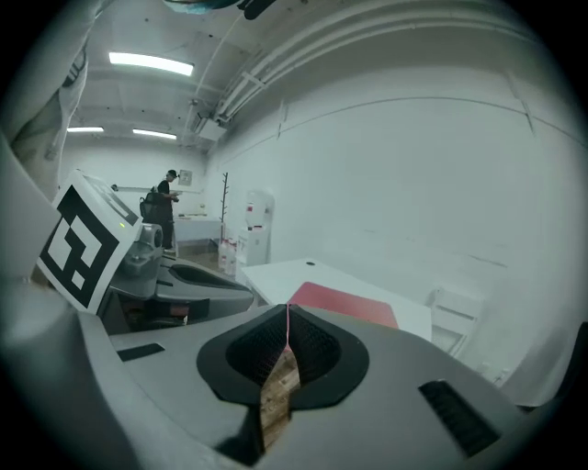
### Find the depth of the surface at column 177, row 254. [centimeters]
219 cm

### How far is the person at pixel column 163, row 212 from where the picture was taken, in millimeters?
1858 mm

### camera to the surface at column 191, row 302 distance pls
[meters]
0.09 m

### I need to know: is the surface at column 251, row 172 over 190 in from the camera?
no

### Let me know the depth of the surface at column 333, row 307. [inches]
20 in

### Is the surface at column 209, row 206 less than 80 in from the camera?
no

